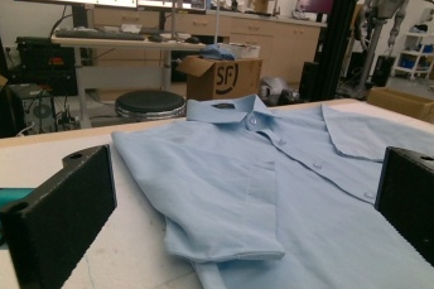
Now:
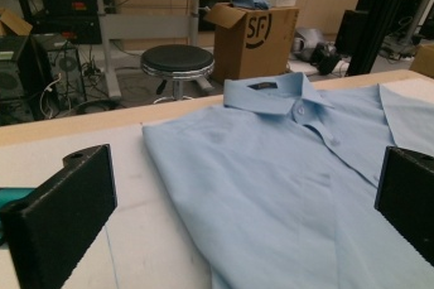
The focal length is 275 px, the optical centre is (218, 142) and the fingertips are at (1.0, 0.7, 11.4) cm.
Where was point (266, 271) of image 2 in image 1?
[213, 218]
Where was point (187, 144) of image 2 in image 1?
[151, 143]
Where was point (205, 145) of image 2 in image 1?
[167, 144]
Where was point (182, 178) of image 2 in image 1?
[145, 164]
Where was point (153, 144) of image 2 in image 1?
[121, 144]
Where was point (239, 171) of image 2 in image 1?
[195, 160]
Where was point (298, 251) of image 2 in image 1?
[243, 210]
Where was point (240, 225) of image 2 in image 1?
[193, 191]
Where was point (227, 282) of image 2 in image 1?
[181, 226]
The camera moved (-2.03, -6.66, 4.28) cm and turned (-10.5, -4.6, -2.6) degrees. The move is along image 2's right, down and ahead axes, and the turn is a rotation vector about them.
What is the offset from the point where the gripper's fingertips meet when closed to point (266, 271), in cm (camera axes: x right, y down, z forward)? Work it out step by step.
In image 1: (213, 218)
Lens distortion: small
Corrected for the turn = (213, 218) rotated by (10.5, 4.6, 2.6) degrees = (233, 166)
Disparity in y = 166 - 271 = -105 px
Pixels from centre = 166 - 142 = 24 px
Depth = (focal length × move down - pixels from centre × move ahead) / disparity = (275 × (-6.66) - 24 × 4.28) / (-105) = (-1831.5 - 102.72) / (-105) = -1934.22 / (-105) = 18.4 cm
Right of the camera = (x - centre x) × depth / focal length = (266 - 218) × 18.4 / 275 = 3.2 cm
Down from the camera = (y - centre y) × depth / focal length = (271 - 142) × 18.4 / 275 = 8.6 cm
From the fingertips = (right, down, depth) - fingertips = (3.2, 8.6, 18.4) - (1.0, 0.7, 11.4) = (2.2, 7.9, 7.0) cm
Would the fingertips close on that exact spot? no
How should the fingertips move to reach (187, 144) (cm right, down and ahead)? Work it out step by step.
In image 1: (151, 143)
Lens distortion: small
Corrected for the turn = (151, 143) rotated by (10.5, 4.6, 2.6) degrees = (174, 90)
Disparity in y = 90 - 144 = -54 px
Pixels from centre = 90 - 142 = -52 px
Depth = (focal length × move down - pixels from centre × move ahead) / disparity = (275 × (-6.66) - (-52) × 4.28) / (-54) = (-1831.5 - (-222.56)) / (-54) = -1608.94 / (-54) = 29.8 cm
Right of the camera = (x - centre x) × depth / focal length = (187 - 218) × 29.8 / 275 = -3.4 cm
Down from the camera = (y - centre y) × depth / focal length = (144 - 142) × 29.8 / 275 = 0.2 cm
From the fingertips = (right, down, depth) - fingertips = (-3.4, 0.2, 29.8) - (1.0, 0.7, 11.4) = (-4.4, -0.5, 18.4) cm
Would the fingertips close on that exact spot? no
